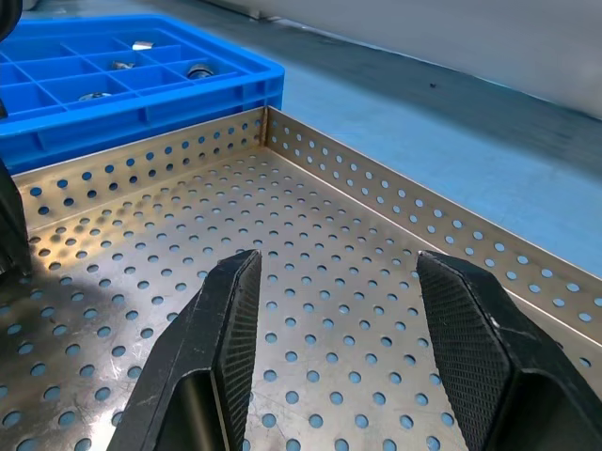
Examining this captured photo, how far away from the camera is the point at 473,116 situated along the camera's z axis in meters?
0.472

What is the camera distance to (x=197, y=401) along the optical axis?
0.199ft

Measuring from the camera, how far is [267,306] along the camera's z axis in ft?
0.686

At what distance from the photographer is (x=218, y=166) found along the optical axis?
0.307 metres

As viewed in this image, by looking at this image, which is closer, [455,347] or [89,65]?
[455,347]

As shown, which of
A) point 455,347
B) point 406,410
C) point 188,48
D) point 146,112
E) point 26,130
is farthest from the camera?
point 188,48

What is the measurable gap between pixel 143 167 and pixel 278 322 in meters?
0.153

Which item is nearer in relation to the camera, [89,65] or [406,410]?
[406,410]

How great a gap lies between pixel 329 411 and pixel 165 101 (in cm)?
22.5

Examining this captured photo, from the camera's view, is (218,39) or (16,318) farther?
(218,39)

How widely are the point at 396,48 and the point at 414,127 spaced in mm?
304

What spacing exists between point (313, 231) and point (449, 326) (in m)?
0.182

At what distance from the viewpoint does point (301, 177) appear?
1.030ft

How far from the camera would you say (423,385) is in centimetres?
18.3

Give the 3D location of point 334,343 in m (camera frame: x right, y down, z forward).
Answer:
(0.020, 0.061, 0.195)

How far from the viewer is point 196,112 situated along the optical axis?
0.930 feet

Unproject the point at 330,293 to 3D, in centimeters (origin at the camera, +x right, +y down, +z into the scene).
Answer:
(2.0, 3.9, 22.1)

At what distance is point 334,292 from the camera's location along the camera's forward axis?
222mm

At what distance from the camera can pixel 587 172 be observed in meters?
0.390

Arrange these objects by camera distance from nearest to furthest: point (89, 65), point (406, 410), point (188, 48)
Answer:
point (406, 410) < point (89, 65) < point (188, 48)

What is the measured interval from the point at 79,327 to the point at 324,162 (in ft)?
0.694

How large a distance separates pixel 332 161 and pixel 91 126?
0.579ft

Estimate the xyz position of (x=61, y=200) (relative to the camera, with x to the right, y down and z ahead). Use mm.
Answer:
(-151, -18, 234)
